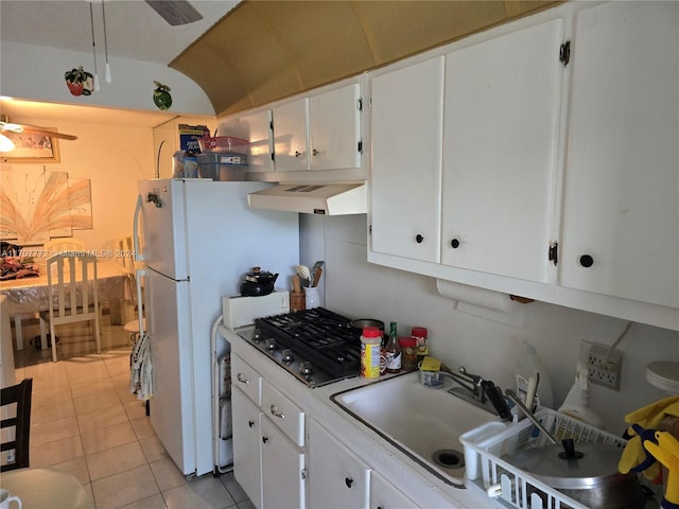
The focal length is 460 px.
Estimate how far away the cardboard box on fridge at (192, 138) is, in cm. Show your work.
Opposite edges: (178, 136), (210, 136)
Real span: about 20.4 cm
Apparent span = 210 - 178 = 32 px
Depth = focal length * real span / apparent span = 460 * 20.4 / 32 = 293.2 cm
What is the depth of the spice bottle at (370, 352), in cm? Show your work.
Opposite edges: (371, 326), (371, 379)
Real span: about 21.5 cm
Apparent span = 379 - 326 = 53 px
Depth = focal length * real span / apparent span = 460 * 21.5 / 53 = 186.6 cm
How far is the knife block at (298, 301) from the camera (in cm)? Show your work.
Opposite edges: (297, 290), (297, 311)
Real span: about 12.1 cm
Apparent span = 311 - 290 = 21 px
Depth = focal length * real span / apparent span = 460 * 12.1 / 21 = 265.0 cm
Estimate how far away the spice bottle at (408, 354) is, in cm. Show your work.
Opposite edges: (406, 336), (410, 371)
Real span: about 14.9 cm
Apparent span = sqrt((410 - 406)^2 + (371 - 336)^2) = 35 px
Depth = focal length * real span / apparent span = 460 * 14.9 / 35 = 195.8 cm
